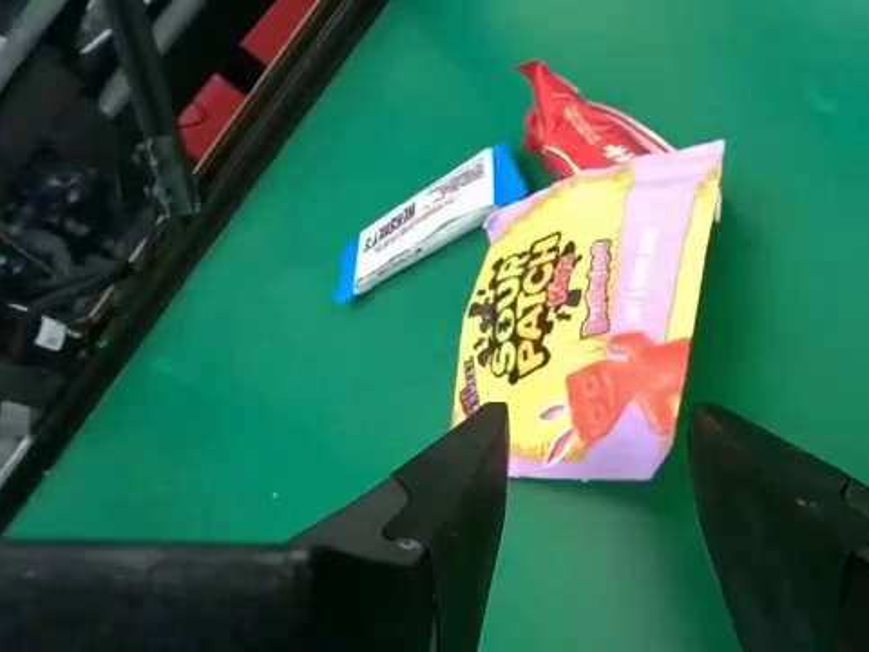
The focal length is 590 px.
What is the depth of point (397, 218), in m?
0.23
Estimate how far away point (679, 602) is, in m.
0.11
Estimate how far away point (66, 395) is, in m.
0.38
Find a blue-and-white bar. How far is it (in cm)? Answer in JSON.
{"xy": [420, 221], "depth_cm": 21.4}
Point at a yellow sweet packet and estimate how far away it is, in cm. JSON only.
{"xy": [592, 326], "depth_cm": 13.0}
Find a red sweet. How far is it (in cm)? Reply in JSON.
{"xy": [580, 124], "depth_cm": 16.8}
